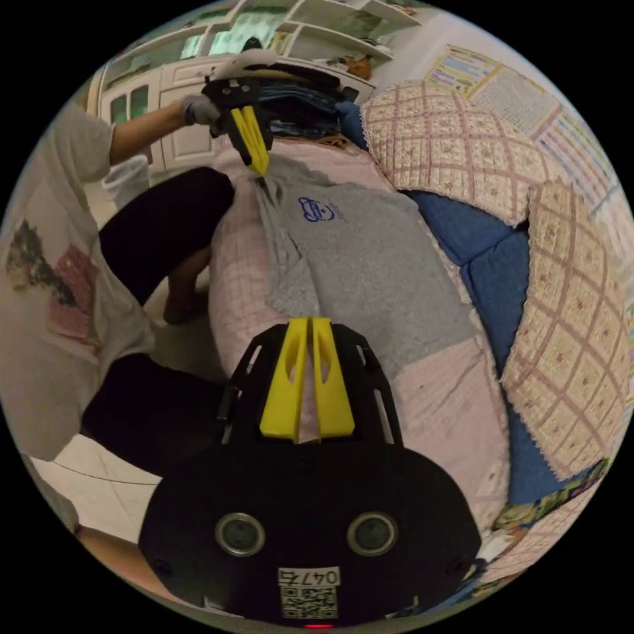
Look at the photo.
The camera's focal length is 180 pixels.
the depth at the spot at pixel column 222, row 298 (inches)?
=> 15.2
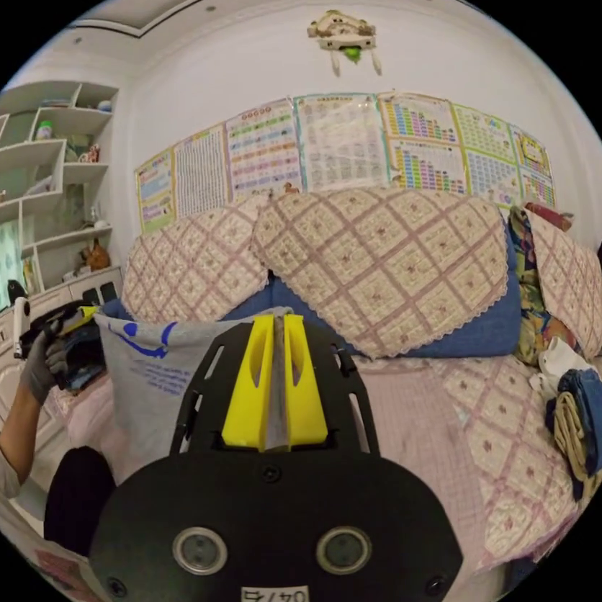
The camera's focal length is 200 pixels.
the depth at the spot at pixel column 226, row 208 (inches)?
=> 43.7
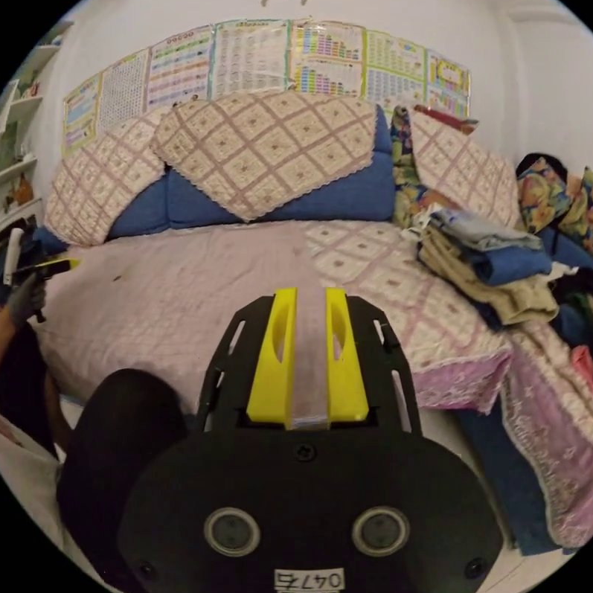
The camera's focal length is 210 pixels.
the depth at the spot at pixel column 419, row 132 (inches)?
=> 37.4
